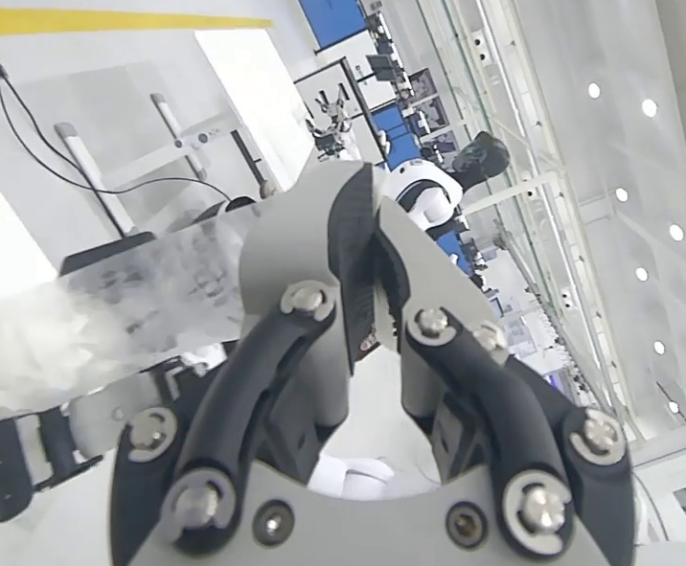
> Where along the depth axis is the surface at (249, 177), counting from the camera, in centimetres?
Roughly 294 cm
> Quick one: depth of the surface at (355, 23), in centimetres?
Roughly 547 cm
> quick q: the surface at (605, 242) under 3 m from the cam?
No
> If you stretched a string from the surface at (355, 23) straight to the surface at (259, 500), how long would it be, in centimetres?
Roughly 637 cm
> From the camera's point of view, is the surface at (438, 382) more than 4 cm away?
Yes
